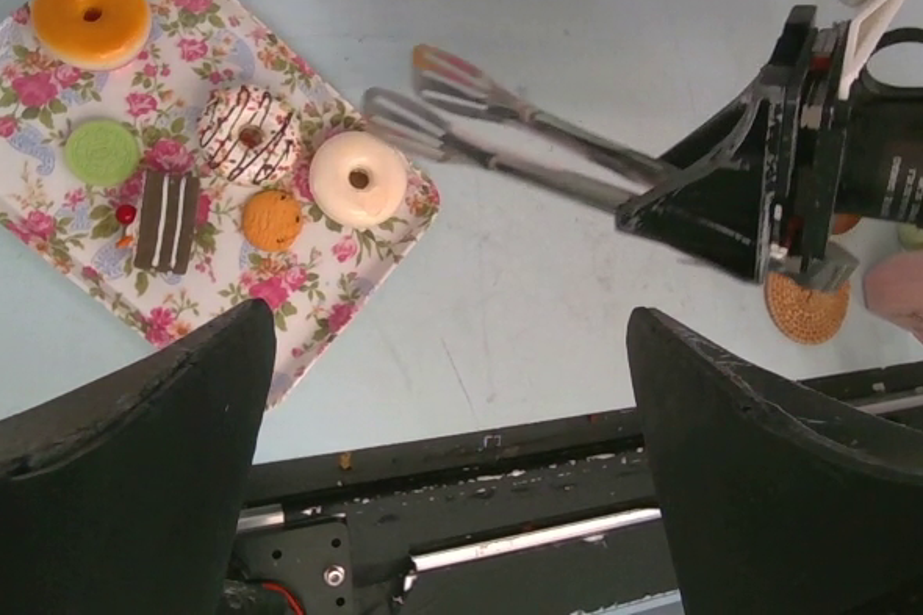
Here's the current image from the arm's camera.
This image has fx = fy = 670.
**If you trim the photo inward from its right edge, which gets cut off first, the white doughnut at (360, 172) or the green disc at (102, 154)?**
The white doughnut

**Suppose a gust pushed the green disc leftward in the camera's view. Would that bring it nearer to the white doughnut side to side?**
No

